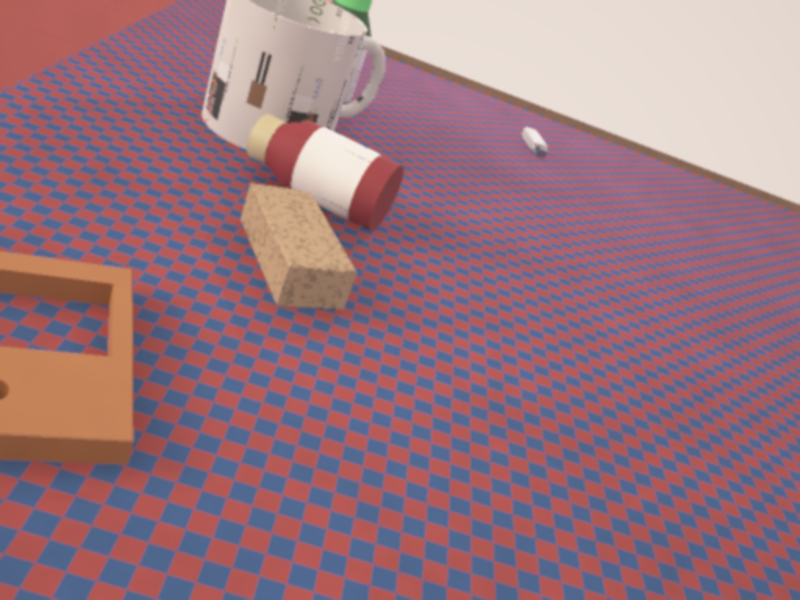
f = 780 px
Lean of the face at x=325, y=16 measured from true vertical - 0 degrees
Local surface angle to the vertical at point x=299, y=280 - 0 degrees
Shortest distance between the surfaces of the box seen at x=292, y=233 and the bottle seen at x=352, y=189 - 2 cm
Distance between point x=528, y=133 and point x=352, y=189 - 36 cm
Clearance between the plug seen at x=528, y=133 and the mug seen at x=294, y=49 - 21 cm
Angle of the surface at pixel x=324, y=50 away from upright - 0 degrees
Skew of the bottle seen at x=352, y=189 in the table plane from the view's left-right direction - 21 degrees
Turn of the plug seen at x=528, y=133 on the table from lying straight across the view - 83 degrees
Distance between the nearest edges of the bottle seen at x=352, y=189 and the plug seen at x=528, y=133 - 29 cm
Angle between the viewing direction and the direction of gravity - 61 degrees
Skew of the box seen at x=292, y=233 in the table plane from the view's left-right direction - 67 degrees
